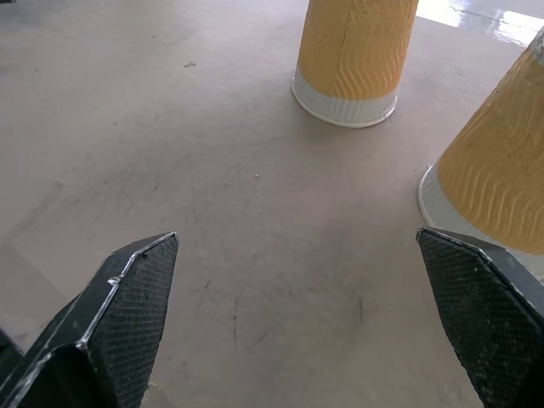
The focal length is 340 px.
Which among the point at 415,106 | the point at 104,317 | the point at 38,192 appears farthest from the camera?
the point at 415,106

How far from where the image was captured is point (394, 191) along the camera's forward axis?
6.88 inches

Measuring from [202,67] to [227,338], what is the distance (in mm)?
193

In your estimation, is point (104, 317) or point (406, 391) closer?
point (104, 317)

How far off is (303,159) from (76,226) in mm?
122

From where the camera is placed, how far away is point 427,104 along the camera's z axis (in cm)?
21.8

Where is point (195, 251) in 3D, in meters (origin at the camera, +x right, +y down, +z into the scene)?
(-0.033, 0.021, 0.154)

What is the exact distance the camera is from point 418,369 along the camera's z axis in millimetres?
121

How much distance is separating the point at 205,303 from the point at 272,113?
0.127m

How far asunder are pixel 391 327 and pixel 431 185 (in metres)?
0.075

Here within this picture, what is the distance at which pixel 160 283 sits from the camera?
0.087m

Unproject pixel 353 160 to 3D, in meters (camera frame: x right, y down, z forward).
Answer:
(0.048, -0.025, 0.189)

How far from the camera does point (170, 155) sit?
7.52 inches

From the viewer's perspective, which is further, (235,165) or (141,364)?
(235,165)

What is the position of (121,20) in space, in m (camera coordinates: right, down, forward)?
(-0.127, -0.160, 0.286)

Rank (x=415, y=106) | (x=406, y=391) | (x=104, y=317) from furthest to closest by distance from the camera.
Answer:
(x=415, y=106) → (x=406, y=391) → (x=104, y=317)

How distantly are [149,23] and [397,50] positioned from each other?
0.213 meters

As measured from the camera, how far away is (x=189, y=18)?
11.34 inches

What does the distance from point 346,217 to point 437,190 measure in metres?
0.047

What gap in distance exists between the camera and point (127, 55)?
254mm

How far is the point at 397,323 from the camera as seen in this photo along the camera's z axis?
0.132m

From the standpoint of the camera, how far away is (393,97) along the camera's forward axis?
0.208m

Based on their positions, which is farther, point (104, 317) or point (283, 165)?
point (283, 165)
